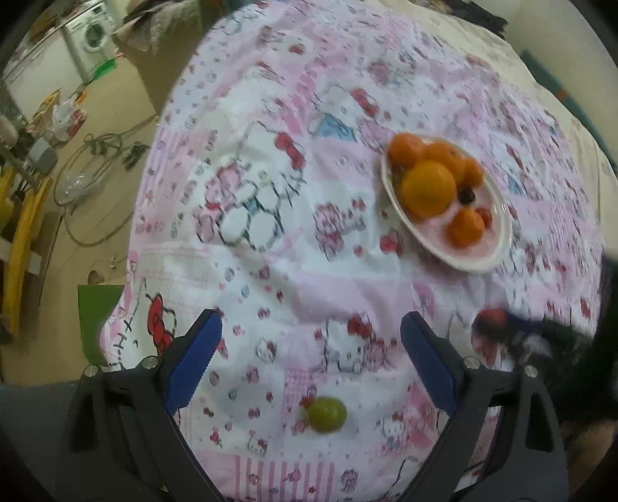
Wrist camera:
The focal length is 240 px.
### Depth reading at point column 372, row 293 in millimetres? Leave out the unit.
205

### Depth reading at point column 365, row 428 in millimetres? Leave out the unit.
156

### Depth reading at point column 107, row 267 in millimetres? Leave out the unit.
635

### Depth reading at point column 167, row 255 in millimetres? Leave out the unit.
183

